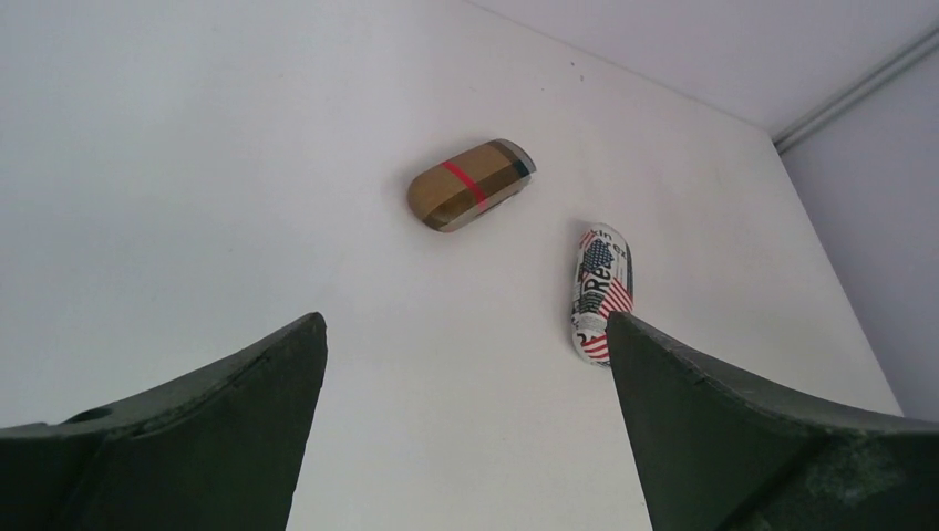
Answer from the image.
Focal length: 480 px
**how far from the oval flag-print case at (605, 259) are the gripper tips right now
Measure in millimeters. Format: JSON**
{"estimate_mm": 352}

